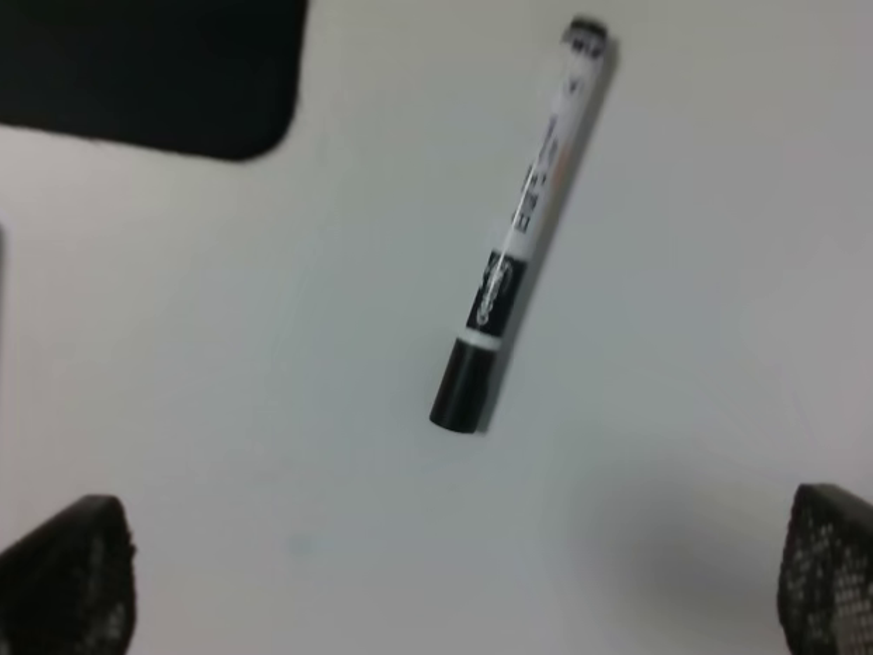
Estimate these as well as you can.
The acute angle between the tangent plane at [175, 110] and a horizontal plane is 3 degrees.
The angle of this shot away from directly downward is 6 degrees.
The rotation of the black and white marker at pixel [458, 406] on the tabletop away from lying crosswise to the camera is 71 degrees.
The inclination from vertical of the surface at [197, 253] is 90 degrees.
